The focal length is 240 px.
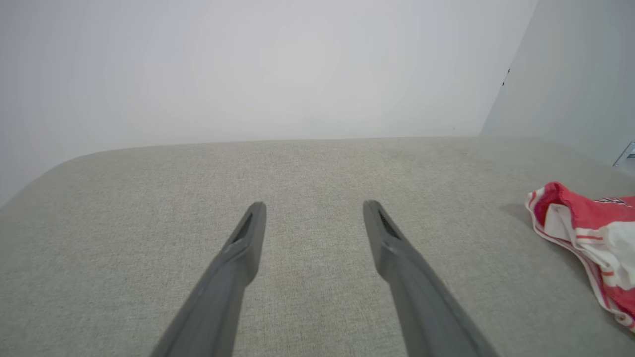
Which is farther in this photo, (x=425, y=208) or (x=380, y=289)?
(x=425, y=208)

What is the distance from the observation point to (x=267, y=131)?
619 millimetres

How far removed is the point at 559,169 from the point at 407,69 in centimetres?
38.0

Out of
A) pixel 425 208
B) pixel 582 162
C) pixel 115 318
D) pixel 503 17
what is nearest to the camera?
pixel 115 318

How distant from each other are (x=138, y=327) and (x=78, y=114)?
1.835 ft

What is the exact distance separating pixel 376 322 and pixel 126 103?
621mm

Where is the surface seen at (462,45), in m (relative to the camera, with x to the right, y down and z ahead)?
(0.371, -0.322, 0.612)

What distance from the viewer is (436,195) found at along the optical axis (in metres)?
0.312

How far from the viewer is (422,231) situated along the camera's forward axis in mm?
259

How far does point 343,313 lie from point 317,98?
506 mm

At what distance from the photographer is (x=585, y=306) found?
20.4cm

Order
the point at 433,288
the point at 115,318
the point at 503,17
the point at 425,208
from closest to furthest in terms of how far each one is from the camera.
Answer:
the point at 433,288 → the point at 115,318 → the point at 425,208 → the point at 503,17

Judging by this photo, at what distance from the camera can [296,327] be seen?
0.179m

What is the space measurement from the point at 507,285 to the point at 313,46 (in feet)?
1.730

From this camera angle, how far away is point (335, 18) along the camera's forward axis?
1.678 ft

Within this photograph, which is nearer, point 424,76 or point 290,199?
point 290,199

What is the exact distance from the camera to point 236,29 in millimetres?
481

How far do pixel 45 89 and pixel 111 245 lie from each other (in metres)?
0.484

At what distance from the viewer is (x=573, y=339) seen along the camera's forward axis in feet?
0.602

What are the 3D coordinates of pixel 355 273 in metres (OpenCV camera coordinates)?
(0.034, 0.091, 0.215)

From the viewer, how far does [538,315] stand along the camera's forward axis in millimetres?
197

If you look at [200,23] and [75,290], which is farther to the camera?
[200,23]

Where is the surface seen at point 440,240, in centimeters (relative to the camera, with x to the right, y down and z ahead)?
(12.8, 7.2, 25.2)
